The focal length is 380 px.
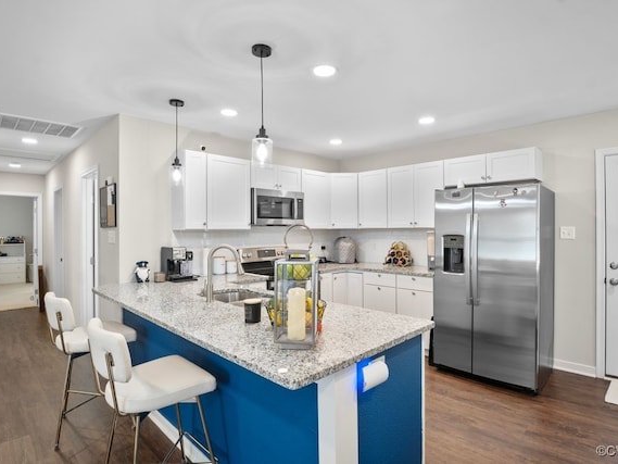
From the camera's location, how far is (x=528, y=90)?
9.38ft

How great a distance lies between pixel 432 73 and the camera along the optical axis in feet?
8.40

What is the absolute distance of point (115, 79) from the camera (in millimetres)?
2673

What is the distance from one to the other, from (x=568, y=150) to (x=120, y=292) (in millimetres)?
4178

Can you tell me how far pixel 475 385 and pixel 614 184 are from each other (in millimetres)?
2187

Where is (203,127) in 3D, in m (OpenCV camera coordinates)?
(-1.09, -1.08, 3.93)

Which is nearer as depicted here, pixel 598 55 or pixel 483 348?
pixel 598 55

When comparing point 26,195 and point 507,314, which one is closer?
point 507,314

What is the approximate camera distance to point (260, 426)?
1.72m

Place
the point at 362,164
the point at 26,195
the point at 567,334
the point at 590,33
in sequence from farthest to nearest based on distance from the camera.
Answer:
the point at 26,195 > the point at 362,164 > the point at 567,334 > the point at 590,33

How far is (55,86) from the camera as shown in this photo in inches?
110

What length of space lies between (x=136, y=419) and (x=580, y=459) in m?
2.52

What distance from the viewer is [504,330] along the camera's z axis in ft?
10.6

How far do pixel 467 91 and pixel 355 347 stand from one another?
7.64ft

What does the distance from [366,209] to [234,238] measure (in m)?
1.78

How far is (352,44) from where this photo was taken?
2.16 meters

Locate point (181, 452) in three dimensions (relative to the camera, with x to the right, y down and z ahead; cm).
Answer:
(-72, 125, 214)

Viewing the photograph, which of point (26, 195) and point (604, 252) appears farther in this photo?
point (26, 195)

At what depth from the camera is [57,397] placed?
3144 millimetres

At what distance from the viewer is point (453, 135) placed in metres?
4.20

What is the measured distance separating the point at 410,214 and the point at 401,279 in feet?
2.66

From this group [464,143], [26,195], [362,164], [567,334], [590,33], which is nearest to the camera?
[590,33]

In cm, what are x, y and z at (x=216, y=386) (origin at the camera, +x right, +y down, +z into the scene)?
(-49, 82, 200)
